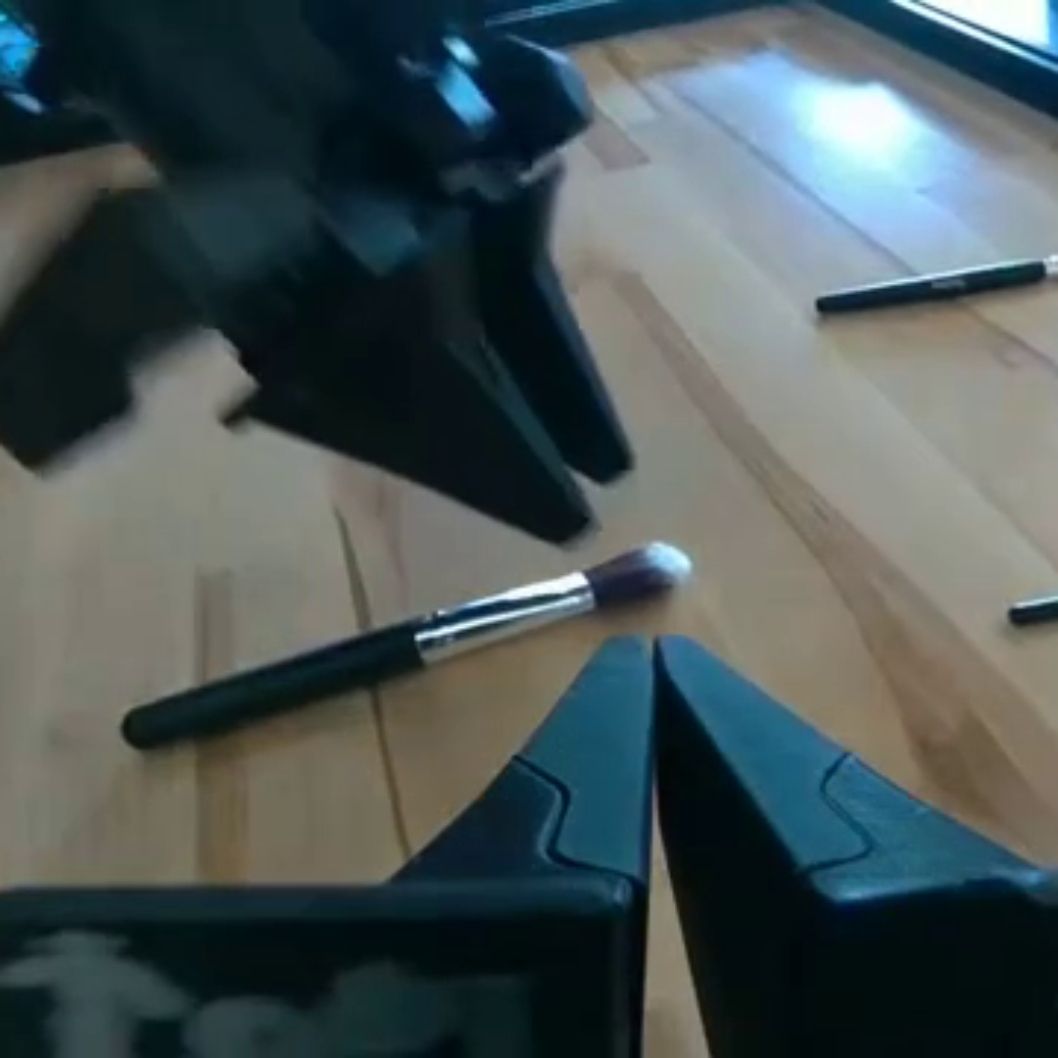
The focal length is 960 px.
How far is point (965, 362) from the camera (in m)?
0.32
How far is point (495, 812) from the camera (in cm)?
6.7
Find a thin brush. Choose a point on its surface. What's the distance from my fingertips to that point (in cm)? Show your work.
Where the fingertips would meet: pixel (665, 686), depth ≈ 10.9 cm
Thin brush: pixel (648, 571), depth ≈ 25.2 cm
Ahead = object depth - fingertip depth = 25.2 - 10.9 = 14.3 cm
Right of the fingertips ≈ 0.9 cm
Down from the fingertips ≈ -0.6 cm
Total distance = √(ahead² + right² + down²) = √(14.3² + 0.9² + (-0.6)²) = 14.3 cm
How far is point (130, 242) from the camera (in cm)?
13.5
